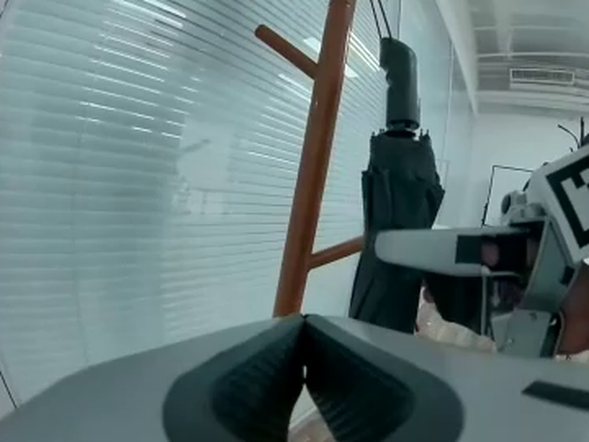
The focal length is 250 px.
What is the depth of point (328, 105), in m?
0.252
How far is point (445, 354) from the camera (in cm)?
6.6
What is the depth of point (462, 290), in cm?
18.0
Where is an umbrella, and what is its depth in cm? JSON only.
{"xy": [401, 180], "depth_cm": 18.9}
